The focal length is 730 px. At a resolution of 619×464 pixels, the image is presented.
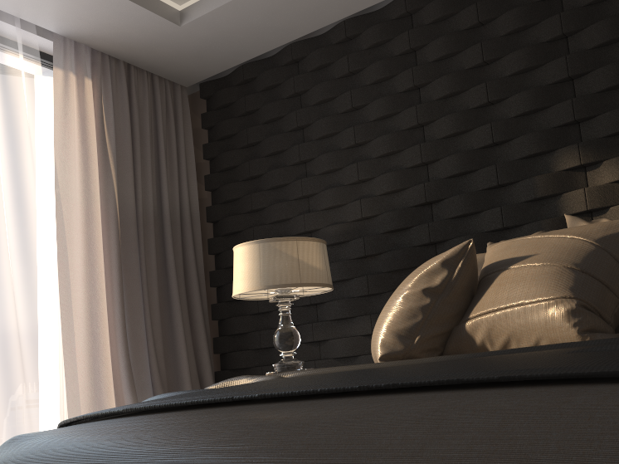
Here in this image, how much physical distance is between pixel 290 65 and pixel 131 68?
94 cm

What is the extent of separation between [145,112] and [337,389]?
3485mm

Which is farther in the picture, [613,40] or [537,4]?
[537,4]

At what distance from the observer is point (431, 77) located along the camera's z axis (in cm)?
357

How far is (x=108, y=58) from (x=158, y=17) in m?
0.56

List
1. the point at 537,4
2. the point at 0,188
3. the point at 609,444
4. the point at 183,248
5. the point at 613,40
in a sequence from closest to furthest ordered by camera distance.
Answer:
the point at 609,444 → the point at 613,40 → the point at 537,4 → the point at 0,188 → the point at 183,248

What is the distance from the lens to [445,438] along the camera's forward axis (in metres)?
0.96

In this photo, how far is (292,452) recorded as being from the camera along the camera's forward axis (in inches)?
43.6

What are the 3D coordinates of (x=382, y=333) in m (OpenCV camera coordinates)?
(0.22, 0.31, 2.22)

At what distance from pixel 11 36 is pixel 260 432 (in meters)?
3.23

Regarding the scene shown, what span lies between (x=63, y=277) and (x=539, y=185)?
2372 millimetres

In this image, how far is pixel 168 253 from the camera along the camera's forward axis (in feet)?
14.3

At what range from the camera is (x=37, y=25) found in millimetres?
3949

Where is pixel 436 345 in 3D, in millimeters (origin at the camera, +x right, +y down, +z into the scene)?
(384, 345, 2178)

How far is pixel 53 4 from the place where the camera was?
3.75 metres

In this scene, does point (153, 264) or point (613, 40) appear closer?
point (613, 40)

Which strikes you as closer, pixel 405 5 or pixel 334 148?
pixel 405 5

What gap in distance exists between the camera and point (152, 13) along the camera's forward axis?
386 cm

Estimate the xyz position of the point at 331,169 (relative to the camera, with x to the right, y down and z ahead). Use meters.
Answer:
(0.12, -0.33, 3.95)

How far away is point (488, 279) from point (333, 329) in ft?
5.84

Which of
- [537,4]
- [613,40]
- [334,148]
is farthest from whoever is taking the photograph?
[334,148]

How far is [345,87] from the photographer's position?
3970 mm

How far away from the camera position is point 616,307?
1955mm
